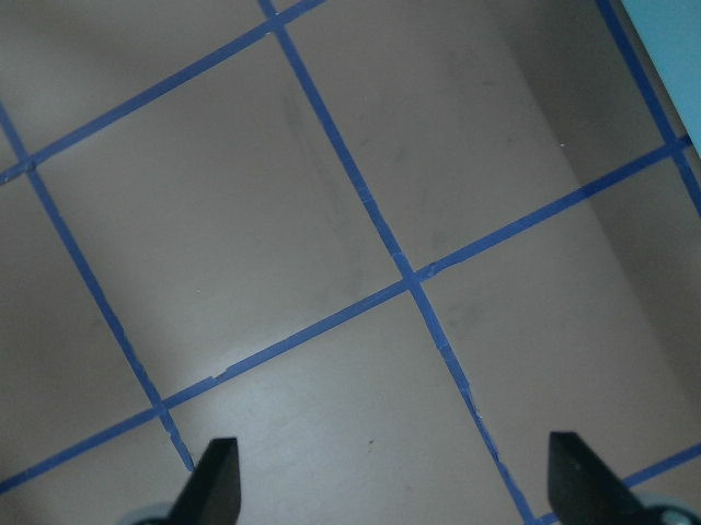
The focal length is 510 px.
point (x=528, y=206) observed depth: 0.422m
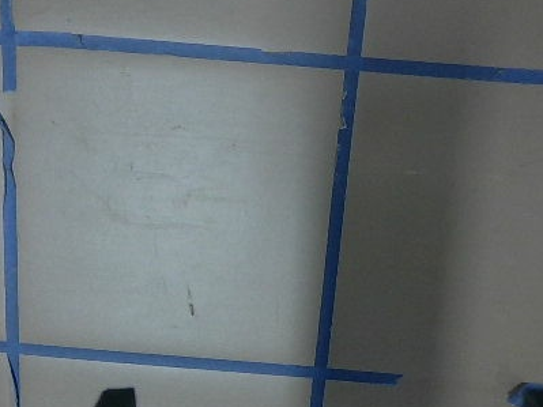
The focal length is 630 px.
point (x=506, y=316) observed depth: 0.483m
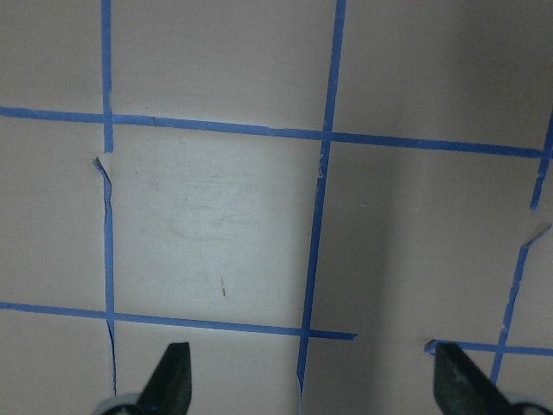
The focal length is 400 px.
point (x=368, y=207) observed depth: 0.456m
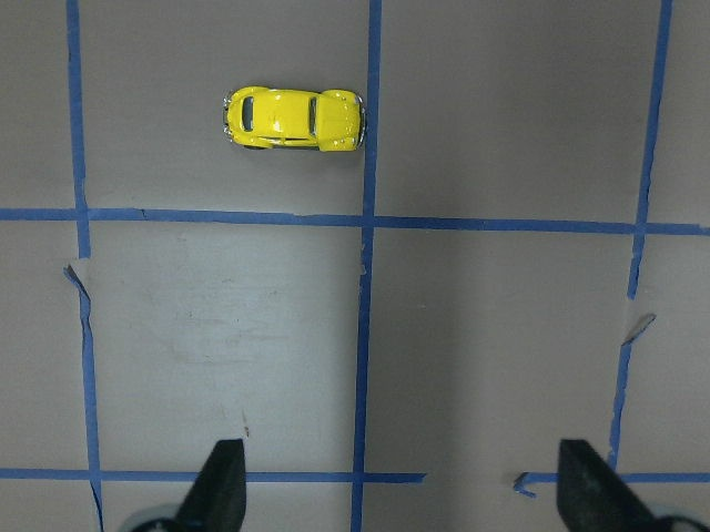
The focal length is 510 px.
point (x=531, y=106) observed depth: 0.434m
